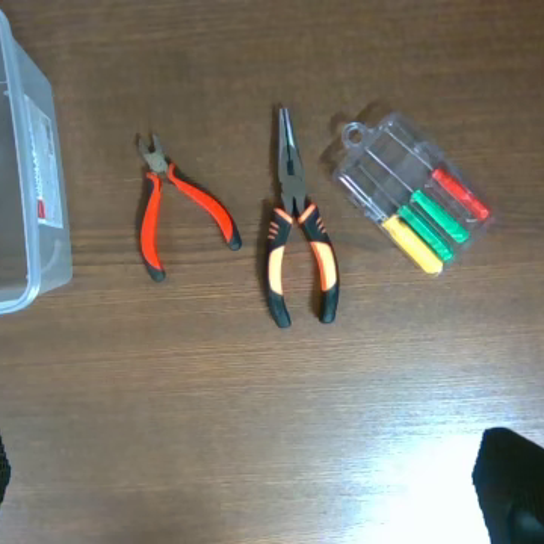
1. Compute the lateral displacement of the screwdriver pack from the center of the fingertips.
right 12.7 cm
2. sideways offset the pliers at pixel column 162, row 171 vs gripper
left 6.3 cm
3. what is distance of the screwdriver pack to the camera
approx. 38.0 cm
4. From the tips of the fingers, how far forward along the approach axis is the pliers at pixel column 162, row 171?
approx. 30.6 cm
